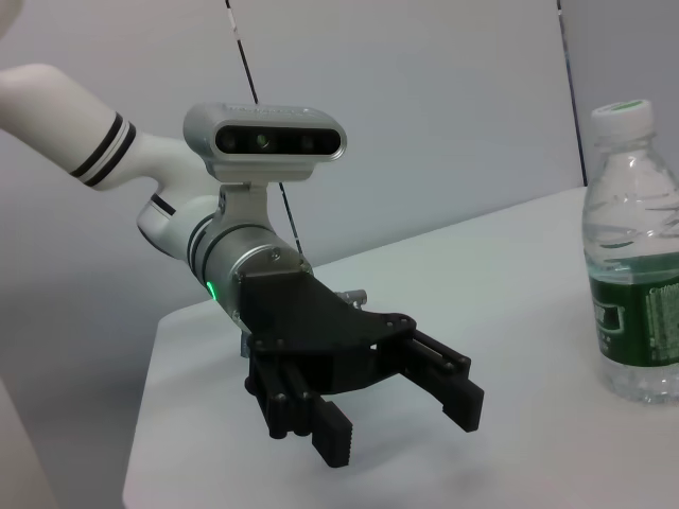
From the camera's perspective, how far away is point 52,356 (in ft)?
2.635

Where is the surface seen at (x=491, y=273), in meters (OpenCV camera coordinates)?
(0.147, 0.018, 0.652)

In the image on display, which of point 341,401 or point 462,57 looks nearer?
point 341,401

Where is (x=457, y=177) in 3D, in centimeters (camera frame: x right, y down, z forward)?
(14.6, -10.3, 84.7)

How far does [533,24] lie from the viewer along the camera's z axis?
81.3 centimetres

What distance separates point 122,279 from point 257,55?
1.043 ft

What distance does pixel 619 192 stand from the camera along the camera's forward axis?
35.8 centimetres

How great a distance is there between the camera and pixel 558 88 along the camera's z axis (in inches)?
33.02

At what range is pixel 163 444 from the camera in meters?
0.489

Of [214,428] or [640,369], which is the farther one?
[214,428]

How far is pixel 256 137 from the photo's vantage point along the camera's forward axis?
0.357 metres

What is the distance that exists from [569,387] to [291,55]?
520 mm

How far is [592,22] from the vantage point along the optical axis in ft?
2.511

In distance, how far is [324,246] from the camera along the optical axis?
843 millimetres

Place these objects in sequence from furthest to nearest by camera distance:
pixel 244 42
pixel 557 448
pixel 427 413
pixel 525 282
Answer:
1. pixel 244 42
2. pixel 525 282
3. pixel 427 413
4. pixel 557 448

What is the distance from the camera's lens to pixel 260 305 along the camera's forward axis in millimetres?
352

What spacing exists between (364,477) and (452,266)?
353 millimetres

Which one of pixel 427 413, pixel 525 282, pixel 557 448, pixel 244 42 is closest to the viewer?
pixel 557 448

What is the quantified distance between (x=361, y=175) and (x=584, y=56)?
0.309m

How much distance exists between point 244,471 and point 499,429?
0.549 feet

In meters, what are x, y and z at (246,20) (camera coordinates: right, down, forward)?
(-0.116, -0.274, 0.752)

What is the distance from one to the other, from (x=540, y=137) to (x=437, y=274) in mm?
288

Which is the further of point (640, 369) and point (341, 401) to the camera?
point (341, 401)
